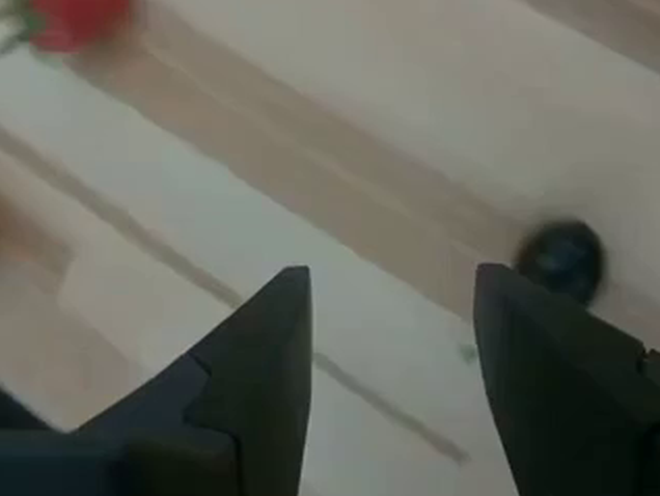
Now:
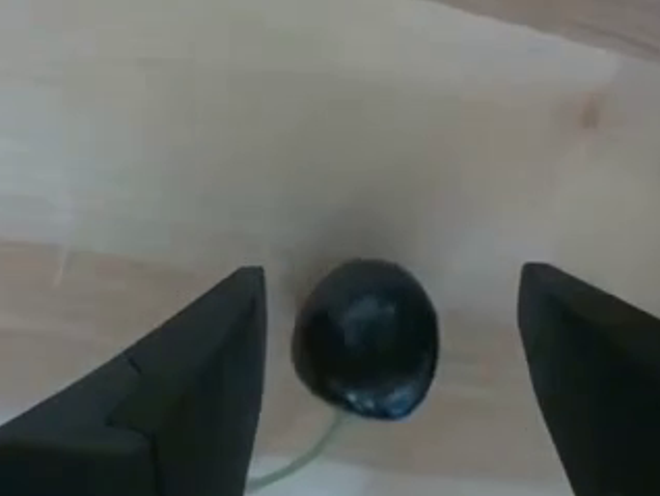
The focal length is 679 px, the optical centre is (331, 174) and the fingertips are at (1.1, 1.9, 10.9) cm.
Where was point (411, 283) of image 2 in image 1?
[597, 244]
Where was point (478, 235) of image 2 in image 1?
[656, 239]
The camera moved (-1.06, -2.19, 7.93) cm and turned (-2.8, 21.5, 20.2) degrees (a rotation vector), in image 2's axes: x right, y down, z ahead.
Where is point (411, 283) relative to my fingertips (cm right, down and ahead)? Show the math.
Match in image 1: (597, 244)
Lens distortion: small
With the camera's turn undone = (597, 244) rotated by (2.8, -21.5, -20.2) degrees = (336, 161)
Parallax in y = 161 - 283 = -122 px
Pixels from centre = 161 - 174 = -13 px
Depth = (focal length × move down - pixels from centre × move ahead) / parallax = (679 × (-2.19) - (-13) × 7.93) / (-122) = (-1487.01 - (-103.09)) / (-122) = -1383.92 / (-122) = 11.3 cm
Right of the camera = (x - centre x) × depth / focal length = (411 - 331) × 11.3 / 679 = 1.3 cm
Down from the camera = (y - centre y) × depth / focal length = (283 - 174) × 11.3 / 679 = 1.8 cm
From the fingertips = (right, down, depth) - fingertips = (1.3, 1.8, 11.3) - (1.1, 1.9, 10.9) = (0.2, -0.1, 0.4) cm
Between the fingers? yes
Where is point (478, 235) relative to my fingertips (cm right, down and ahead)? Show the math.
Match in image 1: (656, 239)
Lens distortion: small
With the camera's turn undone = (656, 239) rotated by (2.8, -21.5, -20.2) degrees = (381, 139)
Parallax in x = 381 - 478 = -97 px
Pixels from centre = 381 - 331 = 50 px
Depth = (focal length × move right - pixels from centre × move ahead) / parallax = (679 × (-1.06) - 50 × 7.93) / (-97) = (-719.74 - 396.5) / (-97) = -1116.24 / (-97) = 11.5 cm
Right of the camera = (x - centre x) × depth / focal length = (478 - 331) × 11.5 / 679 = 2.5 cm
Down from the camera = (y - centre y) × depth / focal length = (235 - 174) × 11.5 / 679 = 1.0 cm
From the fingertips = (right, down, depth) - fingertips = (2.5, 1.0, 11.5) - (1.1, 1.9, 10.9) = (1.4, -0.9, 0.6) cm
Between the fingers? maybe
